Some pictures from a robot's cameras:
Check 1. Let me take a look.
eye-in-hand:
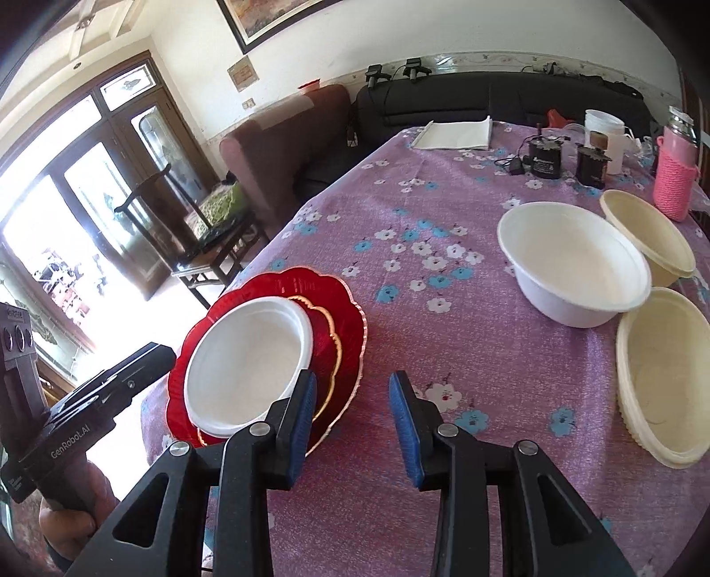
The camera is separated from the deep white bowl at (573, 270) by 19.9 cm.
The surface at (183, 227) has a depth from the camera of 129.3 cm.
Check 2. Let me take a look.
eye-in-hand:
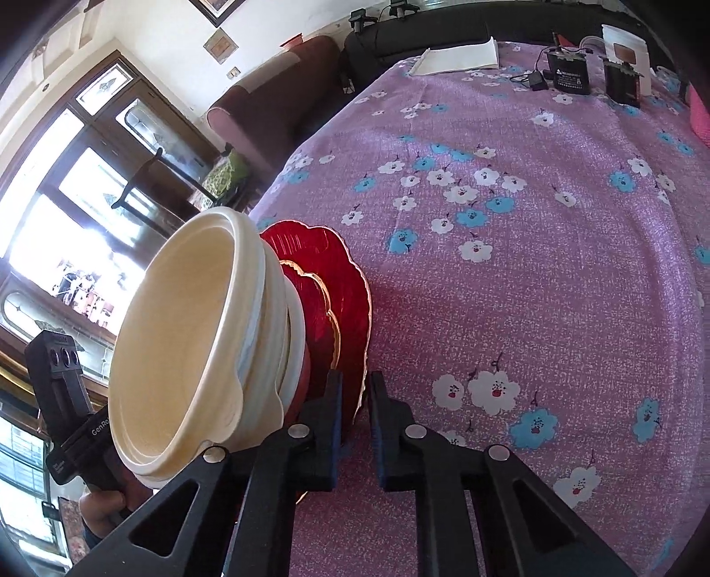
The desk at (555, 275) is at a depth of 12.5 cm.
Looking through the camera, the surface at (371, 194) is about 23.4 cm away.
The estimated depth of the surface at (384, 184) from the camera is 23.2 cm.
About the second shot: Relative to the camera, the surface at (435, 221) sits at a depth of 18.5 cm.
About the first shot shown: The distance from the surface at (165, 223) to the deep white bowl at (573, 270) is 166.1 cm.
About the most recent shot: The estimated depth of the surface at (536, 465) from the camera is 8.9 cm.
